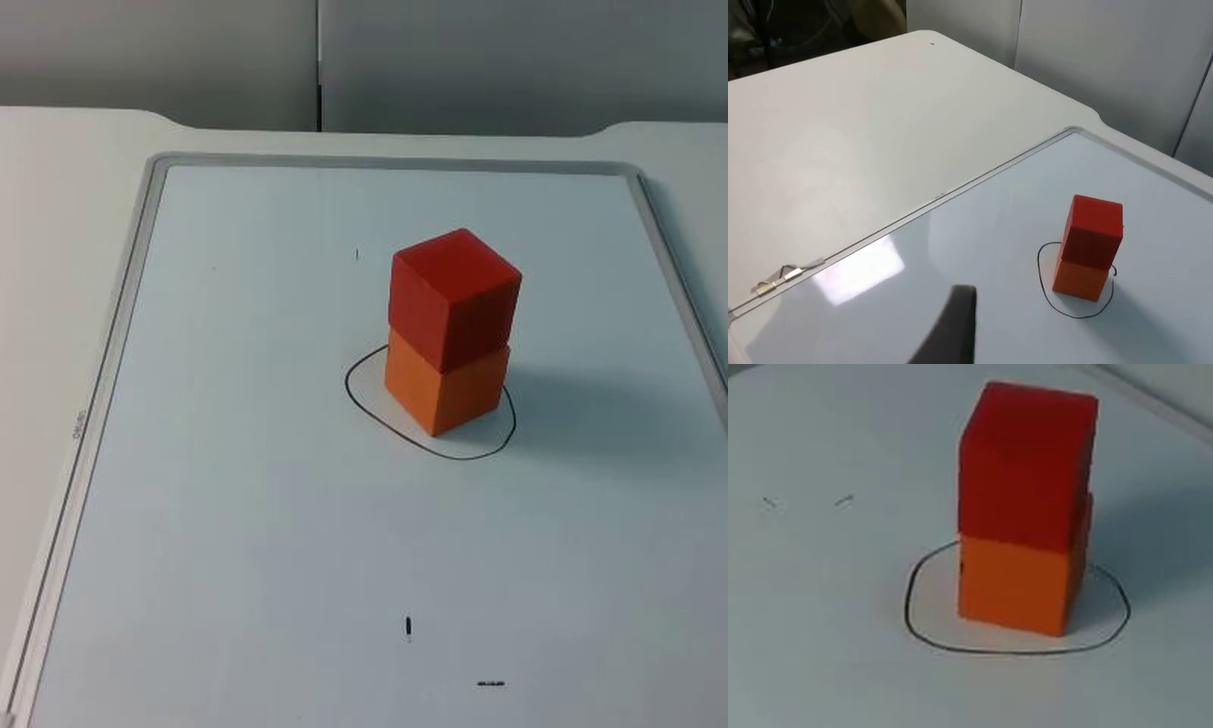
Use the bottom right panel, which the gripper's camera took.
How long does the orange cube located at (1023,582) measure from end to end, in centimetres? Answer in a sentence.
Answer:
The overall length of the orange cube located at (1023,582) works out to 10.9 cm.
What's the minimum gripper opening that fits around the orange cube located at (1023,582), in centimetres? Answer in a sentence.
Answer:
The orange cube located at (1023,582) measures 5.9 cm across.
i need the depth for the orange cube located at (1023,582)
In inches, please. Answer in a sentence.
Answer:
The depth of the orange cube located at (1023,582) is 22.4 in.
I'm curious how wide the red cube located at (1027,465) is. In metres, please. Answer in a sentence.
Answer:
The red cube located at (1027,465) is roughly 0.054 m across.
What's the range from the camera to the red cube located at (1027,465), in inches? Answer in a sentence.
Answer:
From where the picture was taken, the red cube located at (1027,465) is about 20.7 in away.
